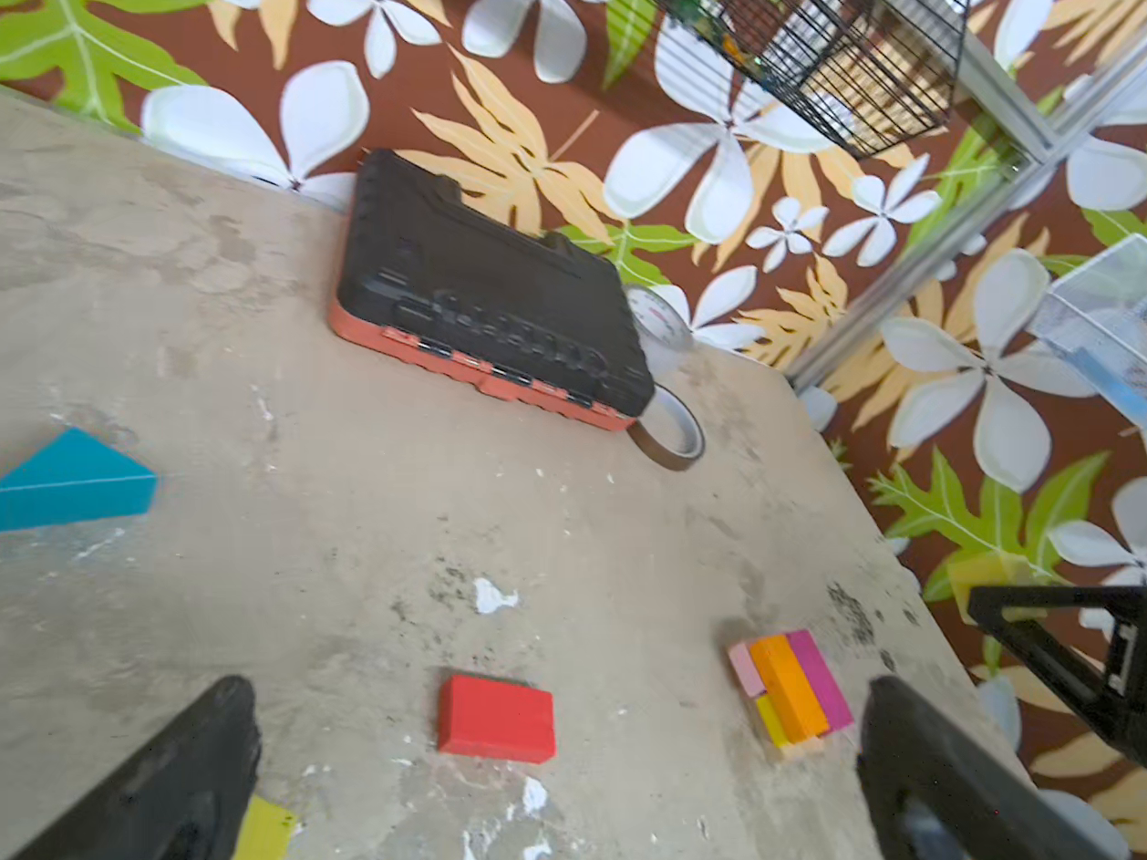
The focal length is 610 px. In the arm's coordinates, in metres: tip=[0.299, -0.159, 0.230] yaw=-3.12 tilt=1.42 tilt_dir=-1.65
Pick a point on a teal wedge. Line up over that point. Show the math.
Teal wedge: at (67, 486)
Spot straight below the gripper: below the picture
Offset right in the picture: about -0.120 m
Offset up in the picture: about 0.135 m
Picture right, in the arm's axes = (cos(yaw), sin(yaw)) = (cos(-3.12), sin(-3.12)) = (-1.000, -0.022)
Picture up, in the arm's axes = (-sin(yaw), cos(yaw)) = (0.022, -1.000)
Move = offset right * picture right + offset up * picture up = -0.120 * (-1.000, -0.022) + 0.135 * (0.022, -1.000) = (0.123, -0.132) m
Target = tip + move = (0.299, -0.159) + (0.123, -0.132) = (0.422, -0.291) m
Length of the move = sqrt(0.123^2 + (-0.132)^2) = 0.180 m
Lined up before the move (within 0.02 m)? 0.180 >= 0.02, so no
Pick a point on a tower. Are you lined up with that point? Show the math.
Tower: at (790, 685)
Spot straight below the gripper: below the picture
Offset right in the picture: about 0.289 m
Offset up in the picture: about 0.156 m
Picture right, in the arm's axes = (cos(yaw), sin(yaw)) = (cos(-3.12), sin(-3.12)) = (-1.000, -0.022)
Picture up, in the arm's axes = (-sin(yaw), cos(yaw)) = (0.022, -1.000)
Move = offset right * picture right + offset up * picture up = 0.289 * (-1.000, -0.022) + 0.156 * (0.022, -1.000) = (-0.286, -0.162) m
Target = tip + move = (0.299, -0.159) + (-0.286, -0.162) = (0.013, -0.321) m
Length of the move = sqrt((-0.286)^2 + (-0.162)^2) = 0.329 m
Lined up (within 0.02 m)? 0.329 >= 0.02, so no
